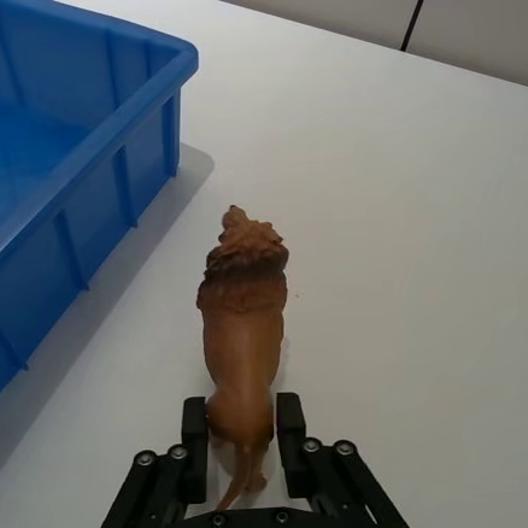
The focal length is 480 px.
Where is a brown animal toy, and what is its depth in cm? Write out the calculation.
Position in the image: (242, 292)
Edges: (205, 355), (278, 363)
Size in the image = √((278 - 205)² + (363 - 355)²) = 73 px
Real size ≈ 2.7 cm
Depth = focal length · real size / size in the image = 480 · 2.7 / 73 = 17.8 cm
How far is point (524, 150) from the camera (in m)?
0.327
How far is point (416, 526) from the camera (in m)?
0.175
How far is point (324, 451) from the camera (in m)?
0.145
